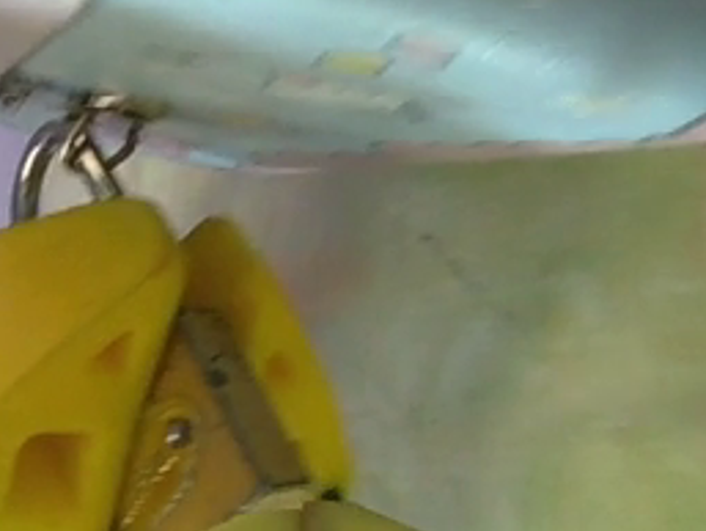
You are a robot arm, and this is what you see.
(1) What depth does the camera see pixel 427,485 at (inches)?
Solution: About 8 inches.
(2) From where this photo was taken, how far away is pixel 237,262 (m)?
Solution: About 0.13 metres.
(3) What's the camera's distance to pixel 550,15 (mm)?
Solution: About 84 millimetres.
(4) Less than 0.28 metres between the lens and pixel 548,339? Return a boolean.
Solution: True
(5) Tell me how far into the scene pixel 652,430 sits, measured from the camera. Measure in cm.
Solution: About 14 centimetres.
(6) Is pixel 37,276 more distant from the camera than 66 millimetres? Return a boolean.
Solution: True
